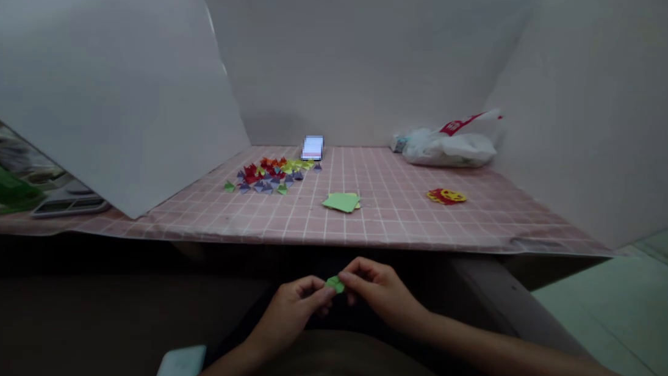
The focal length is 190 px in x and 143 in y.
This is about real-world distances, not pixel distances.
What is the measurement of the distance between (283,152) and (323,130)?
231mm

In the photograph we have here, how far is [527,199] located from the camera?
508mm

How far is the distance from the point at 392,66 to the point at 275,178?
851 mm

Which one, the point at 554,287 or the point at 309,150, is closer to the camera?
the point at 554,287

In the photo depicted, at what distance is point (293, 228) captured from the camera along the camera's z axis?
15.09 inches

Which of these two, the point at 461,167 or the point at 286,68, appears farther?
the point at 286,68

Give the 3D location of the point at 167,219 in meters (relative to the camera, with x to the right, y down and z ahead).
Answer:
(-0.368, 0.094, 0.398)

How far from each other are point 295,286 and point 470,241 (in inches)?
13.07

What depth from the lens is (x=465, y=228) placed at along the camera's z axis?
0.401m

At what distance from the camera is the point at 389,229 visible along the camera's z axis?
389mm

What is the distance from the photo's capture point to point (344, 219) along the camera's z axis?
41.2cm

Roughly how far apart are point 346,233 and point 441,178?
0.413 meters

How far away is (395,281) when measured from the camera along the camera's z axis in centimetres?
25.1

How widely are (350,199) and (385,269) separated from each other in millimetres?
239

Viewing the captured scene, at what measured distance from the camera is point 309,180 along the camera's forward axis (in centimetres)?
57.2

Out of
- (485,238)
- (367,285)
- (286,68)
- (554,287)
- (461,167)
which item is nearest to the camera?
(367,285)

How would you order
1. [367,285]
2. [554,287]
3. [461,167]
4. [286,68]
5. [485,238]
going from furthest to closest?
[286,68]
[461,167]
[554,287]
[485,238]
[367,285]

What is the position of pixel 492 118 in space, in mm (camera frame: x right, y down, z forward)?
(476, -276, 606)

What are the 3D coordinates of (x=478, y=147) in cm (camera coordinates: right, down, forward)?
(42.3, -15.8, 58.4)

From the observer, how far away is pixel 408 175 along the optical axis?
61.5 cm

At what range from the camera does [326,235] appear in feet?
1.212

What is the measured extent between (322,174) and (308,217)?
0.242m

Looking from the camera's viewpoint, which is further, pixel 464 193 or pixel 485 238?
pixel 464 193
